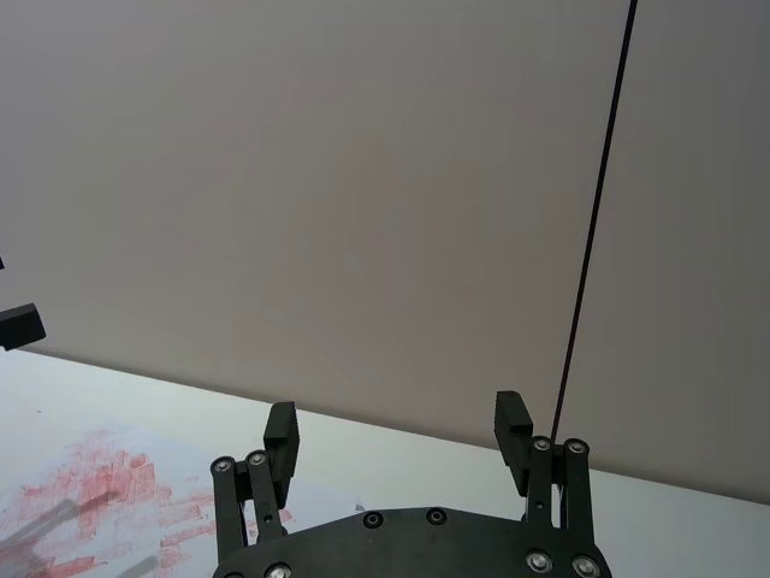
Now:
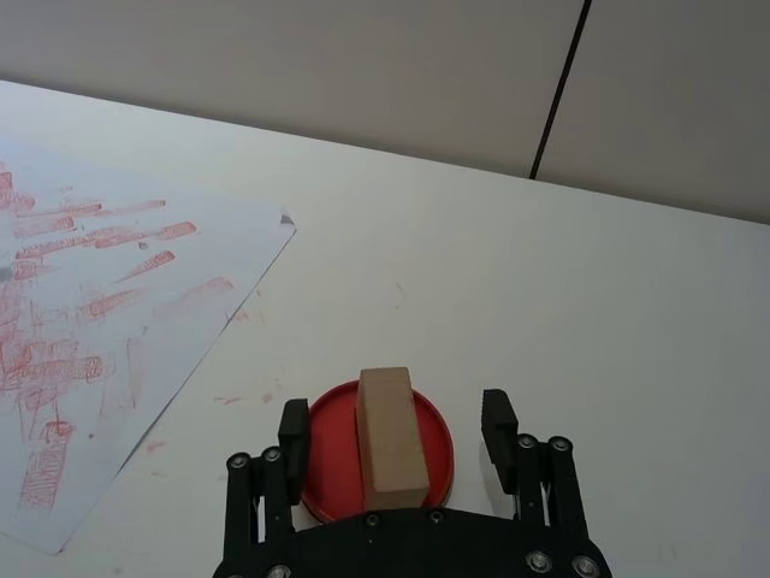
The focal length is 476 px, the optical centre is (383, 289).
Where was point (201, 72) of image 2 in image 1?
[292, 375]
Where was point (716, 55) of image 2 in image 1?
[670, 382]
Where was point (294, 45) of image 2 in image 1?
[363, 362]
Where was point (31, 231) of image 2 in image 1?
[170, 520]
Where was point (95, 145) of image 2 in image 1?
[211, 435]
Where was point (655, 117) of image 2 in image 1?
[638, 418]
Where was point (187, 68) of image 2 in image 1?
[281, 371]
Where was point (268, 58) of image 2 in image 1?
[344, 369]
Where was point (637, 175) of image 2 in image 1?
[635, 458]
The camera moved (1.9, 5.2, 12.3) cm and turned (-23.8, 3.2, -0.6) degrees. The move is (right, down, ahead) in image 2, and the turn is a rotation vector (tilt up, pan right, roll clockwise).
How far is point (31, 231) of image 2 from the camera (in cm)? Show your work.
Same point in image 1: (170, 520)
Lens distortion: small
Without the rotation = (170, 520) rotated by (23.8, -3.2, 0.6) degrees = (159, 307)
Disparity in x = 159 - 31 = 128 px
Pixels from centre = 159 - 383 = -224 px
Depth = (focal length * move right - pixels from centre * move ahead) / disparity = (476 * 1.9 - (-224) * 12.3) / 128 = (904.4 - (-2755.2)) / 128 = 3659.6 / 128 = 28.6 cm
